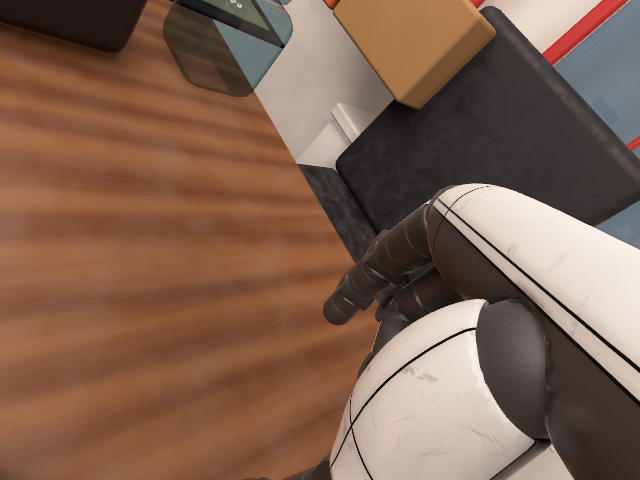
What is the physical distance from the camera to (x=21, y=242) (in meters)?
0.28

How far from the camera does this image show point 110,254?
0.32 m

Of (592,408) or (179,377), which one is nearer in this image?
(592,408)

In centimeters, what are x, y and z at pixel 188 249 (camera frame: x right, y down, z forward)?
(-11.5, 0.8, 37.2)

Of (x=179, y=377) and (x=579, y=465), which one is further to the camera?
(x=179, y=377)

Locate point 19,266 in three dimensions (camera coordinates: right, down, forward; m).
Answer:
(-0.192, 0.017, 0.274)

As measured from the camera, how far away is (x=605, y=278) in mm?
86

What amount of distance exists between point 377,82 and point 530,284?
57.61 inches

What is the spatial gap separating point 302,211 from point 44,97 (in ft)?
0.92

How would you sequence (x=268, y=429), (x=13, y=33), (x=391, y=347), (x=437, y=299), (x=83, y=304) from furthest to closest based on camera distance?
(x=13, y=33), (x=268, y=429), (x=83, y=304), (x=437, y=299), (x=391, y=347)

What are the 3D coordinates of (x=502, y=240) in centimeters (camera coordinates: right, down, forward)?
(4.9, 0.0, 11.5)

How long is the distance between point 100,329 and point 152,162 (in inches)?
7.16

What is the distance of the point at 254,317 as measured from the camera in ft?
1.23

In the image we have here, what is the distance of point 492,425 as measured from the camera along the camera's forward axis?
92 mm

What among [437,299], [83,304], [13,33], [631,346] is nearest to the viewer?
[631,346]

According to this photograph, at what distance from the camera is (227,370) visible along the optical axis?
32.7 centimetres

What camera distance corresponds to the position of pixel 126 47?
48.8 cm

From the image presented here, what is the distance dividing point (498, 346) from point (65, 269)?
0.954ft

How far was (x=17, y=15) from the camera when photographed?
1.225 ft

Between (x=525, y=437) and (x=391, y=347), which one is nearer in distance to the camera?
(x=525, y=437)

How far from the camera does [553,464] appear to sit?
1164 mm

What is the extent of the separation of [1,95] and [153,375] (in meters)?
0.26
